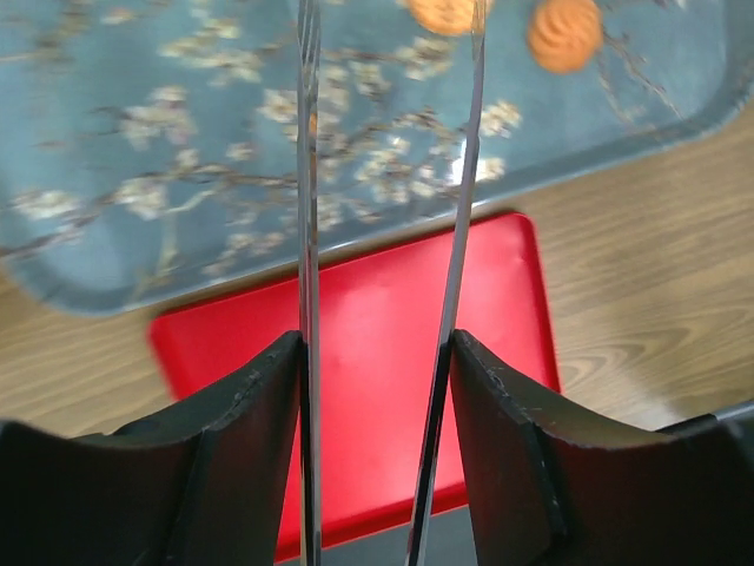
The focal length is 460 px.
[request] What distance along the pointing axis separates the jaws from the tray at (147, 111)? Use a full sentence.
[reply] In the gripper's forward direction, the gap from the tips to the tray at (147, 111) measures 5.9 inches.
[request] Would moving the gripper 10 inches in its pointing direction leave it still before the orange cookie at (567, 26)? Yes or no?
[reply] No.
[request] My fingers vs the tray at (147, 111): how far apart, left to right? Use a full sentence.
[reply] Compared with the fingertips, the tray at (147, 111) sits off to the side by 4.9 inches left.
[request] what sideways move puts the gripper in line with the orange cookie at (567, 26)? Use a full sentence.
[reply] I need to move sideways to line up with the orange cookie at (567, 26), and the move is 4.1 inches right.
